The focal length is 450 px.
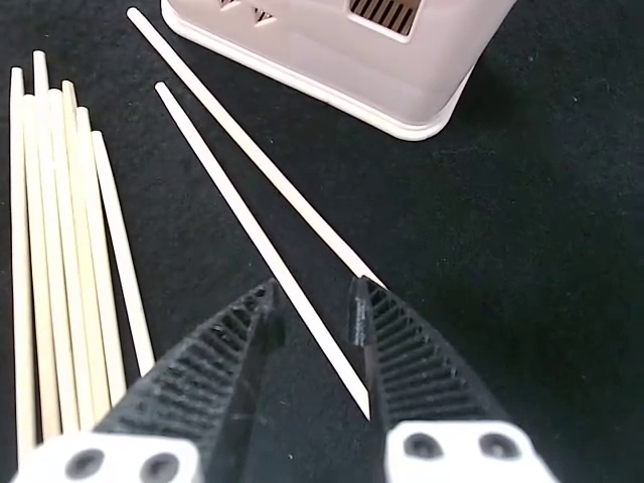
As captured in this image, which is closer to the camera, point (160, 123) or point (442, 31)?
point (442, 31)

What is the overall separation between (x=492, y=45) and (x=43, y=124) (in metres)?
0.209

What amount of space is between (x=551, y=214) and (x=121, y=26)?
0.214 metres

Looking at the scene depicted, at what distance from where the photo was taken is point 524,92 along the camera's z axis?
0.707 ft

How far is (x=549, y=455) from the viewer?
0.176m

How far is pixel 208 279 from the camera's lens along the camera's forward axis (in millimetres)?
186

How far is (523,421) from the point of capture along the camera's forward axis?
0.585 ft

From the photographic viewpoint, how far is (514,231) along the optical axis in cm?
19.8

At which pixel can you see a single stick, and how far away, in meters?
(252, 230), 0.192 meters

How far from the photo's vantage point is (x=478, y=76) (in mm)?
216

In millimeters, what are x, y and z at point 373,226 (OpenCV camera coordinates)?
(18, -6, 195)

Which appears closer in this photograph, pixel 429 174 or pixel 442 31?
pixel 442 31

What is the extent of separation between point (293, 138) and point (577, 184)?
12.9 cm

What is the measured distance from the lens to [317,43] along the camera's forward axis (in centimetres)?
17.8

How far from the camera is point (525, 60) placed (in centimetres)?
22.0

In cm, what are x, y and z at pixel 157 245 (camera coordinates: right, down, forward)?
(-7.2, 0.1, 18.7)

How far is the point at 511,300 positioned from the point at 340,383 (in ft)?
0.260
